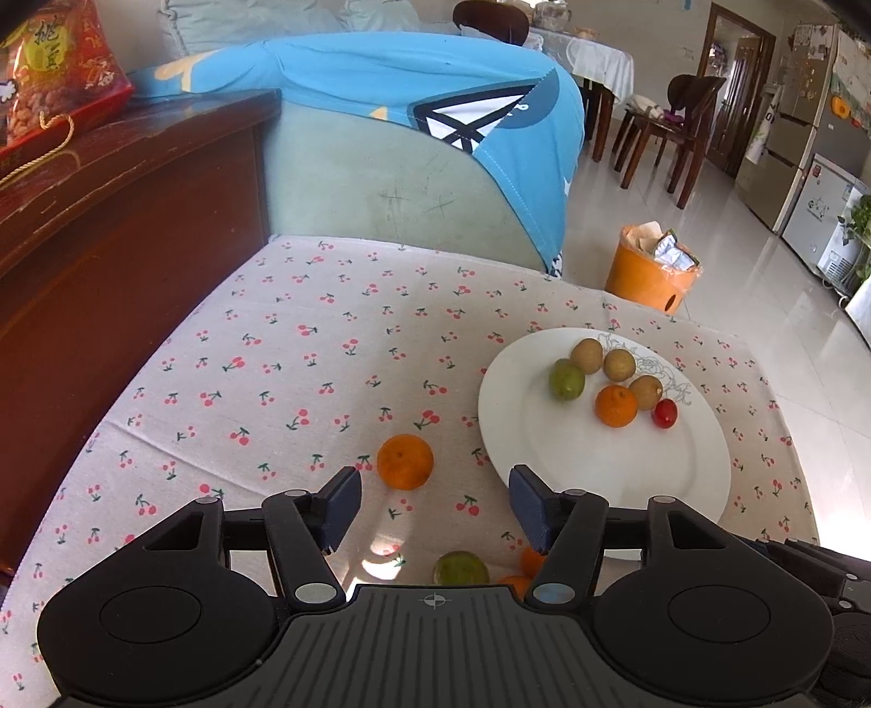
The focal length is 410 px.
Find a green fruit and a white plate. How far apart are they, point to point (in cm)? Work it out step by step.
Green fruit: pixel (566, 379), depth ~ 27.8 cm
White plate: pixel (633, 463), depth ~ 25.8 cm
Offset across the image ~ 7.4 cm
Depth offset = 27.8 - 25.8 = 2.0 cm
Total distance = sqrt(offset across the image**2 + depth offset**2) = sqrt(7.4**2 + 2.0**2) = 7.7 cm
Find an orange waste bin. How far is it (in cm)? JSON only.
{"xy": [636, 279], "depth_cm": 73.6}
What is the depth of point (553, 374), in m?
0.282
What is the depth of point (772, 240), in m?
1.933
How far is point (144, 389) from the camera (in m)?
0.248
